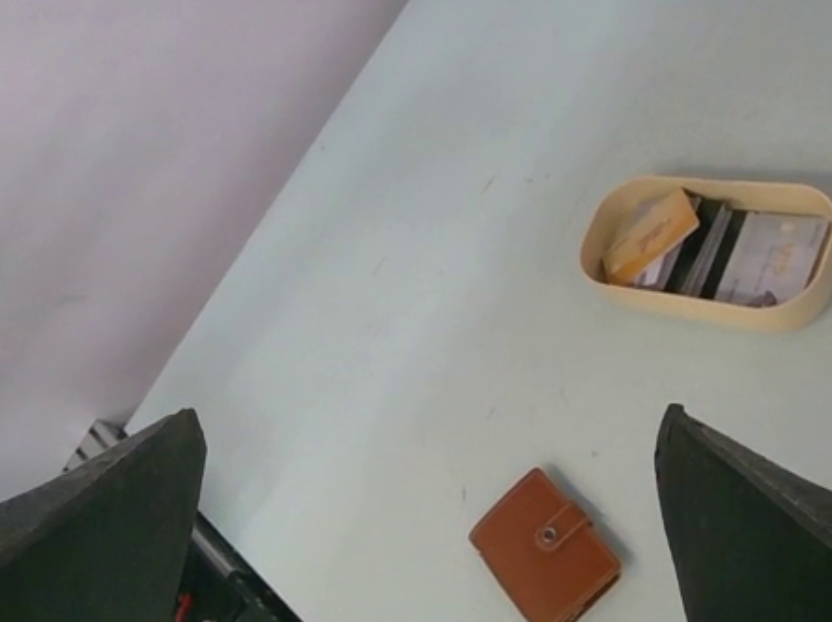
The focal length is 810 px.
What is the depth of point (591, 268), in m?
0.643
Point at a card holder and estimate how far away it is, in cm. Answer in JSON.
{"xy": [548, 557], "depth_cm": 57.1}
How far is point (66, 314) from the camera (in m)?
0.959
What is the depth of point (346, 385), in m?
0.795
